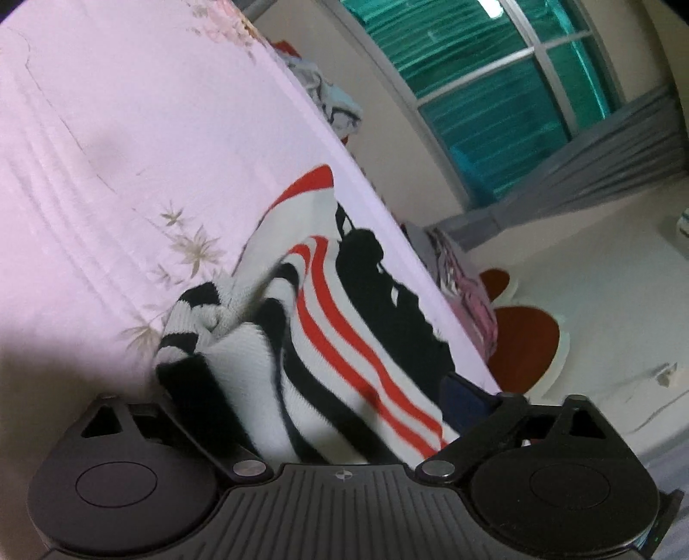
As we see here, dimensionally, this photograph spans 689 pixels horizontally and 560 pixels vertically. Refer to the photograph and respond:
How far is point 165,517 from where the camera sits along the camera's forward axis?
41mm

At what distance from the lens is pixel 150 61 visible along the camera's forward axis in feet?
0.416

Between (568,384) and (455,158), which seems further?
(455,158)

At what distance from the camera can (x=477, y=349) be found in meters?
1.137

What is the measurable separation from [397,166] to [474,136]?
0.522m

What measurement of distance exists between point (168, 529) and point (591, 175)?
2.226 m

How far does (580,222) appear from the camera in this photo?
1.718 meters

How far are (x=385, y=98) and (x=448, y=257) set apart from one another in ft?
3.122

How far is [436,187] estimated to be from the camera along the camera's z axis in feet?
5.731

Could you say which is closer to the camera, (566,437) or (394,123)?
(566,437)

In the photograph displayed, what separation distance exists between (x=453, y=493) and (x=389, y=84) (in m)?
1.813

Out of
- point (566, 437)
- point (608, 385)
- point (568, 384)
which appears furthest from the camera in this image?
point (568, 384)

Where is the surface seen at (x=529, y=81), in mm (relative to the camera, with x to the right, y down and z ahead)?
(1059, -1258, 1315)

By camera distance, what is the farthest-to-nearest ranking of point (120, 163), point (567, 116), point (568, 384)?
point (567, 116), point (568, 384), point (120, 163)

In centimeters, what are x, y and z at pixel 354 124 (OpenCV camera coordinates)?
(3.3, -76.5, 127.0)

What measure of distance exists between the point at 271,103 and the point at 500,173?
188.4 centimetres

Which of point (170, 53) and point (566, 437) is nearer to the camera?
point (566, 437)

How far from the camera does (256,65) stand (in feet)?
0.842

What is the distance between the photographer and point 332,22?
121.2cm

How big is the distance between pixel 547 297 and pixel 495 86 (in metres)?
1.248

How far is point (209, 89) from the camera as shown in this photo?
0.573ft

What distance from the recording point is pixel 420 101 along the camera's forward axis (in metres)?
1.505

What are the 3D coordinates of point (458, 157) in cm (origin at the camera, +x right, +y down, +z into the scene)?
(66.6, -84.1, 171.3)
